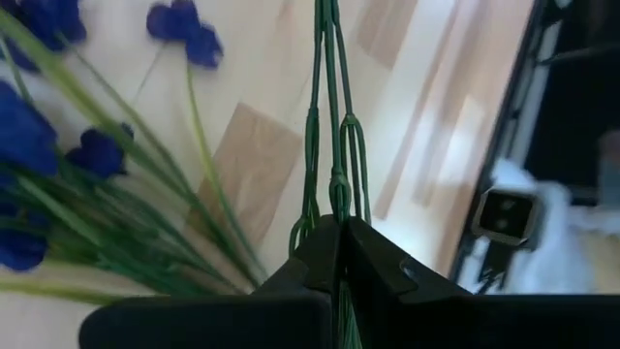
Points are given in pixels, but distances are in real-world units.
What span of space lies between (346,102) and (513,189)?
0.18 metres

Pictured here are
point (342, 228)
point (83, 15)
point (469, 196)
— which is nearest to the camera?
point (342, 228)

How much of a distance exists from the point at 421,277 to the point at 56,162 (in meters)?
0.13

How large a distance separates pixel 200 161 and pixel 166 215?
0.102ft

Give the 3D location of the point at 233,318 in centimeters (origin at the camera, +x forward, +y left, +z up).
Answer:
(3.6, 0.9, -1.6)

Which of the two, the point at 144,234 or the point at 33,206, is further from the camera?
the point at 144,234

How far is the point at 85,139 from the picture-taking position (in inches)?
5.14

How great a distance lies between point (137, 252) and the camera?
13.8 cm

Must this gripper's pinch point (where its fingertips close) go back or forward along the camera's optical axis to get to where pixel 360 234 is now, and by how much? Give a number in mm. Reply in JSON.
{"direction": "back", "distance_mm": 20}

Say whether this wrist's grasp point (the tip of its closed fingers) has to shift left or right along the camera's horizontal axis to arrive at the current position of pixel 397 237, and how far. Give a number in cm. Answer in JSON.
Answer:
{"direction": "right", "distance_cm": 5.6}

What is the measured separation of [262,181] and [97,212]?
0.08 m

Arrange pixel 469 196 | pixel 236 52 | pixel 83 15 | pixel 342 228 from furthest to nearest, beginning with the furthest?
pixel 469 196
pixel 236 52
pixel 83 15
pixel 342 228

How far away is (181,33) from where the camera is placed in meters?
0.15

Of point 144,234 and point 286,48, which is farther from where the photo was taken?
point 286,48

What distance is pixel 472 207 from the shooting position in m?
0.29

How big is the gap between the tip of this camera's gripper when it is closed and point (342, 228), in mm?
14

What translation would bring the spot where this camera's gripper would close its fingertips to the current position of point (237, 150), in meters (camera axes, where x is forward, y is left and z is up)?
(0.060, 0.051, 0.034)

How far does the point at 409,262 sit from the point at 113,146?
12.9 centimetres

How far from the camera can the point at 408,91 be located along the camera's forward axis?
23.6cm

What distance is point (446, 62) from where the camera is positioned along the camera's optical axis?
0.26 m

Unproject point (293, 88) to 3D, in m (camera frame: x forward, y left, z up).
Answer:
(0.184, 0.012, 0.052)

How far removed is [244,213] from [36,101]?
102 mm

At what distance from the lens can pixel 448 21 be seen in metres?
0.26

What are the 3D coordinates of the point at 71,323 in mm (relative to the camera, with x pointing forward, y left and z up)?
(136, 106, -64)

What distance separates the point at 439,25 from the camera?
249 millimetres

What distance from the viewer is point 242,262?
175mm

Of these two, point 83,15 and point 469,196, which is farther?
point 469,196
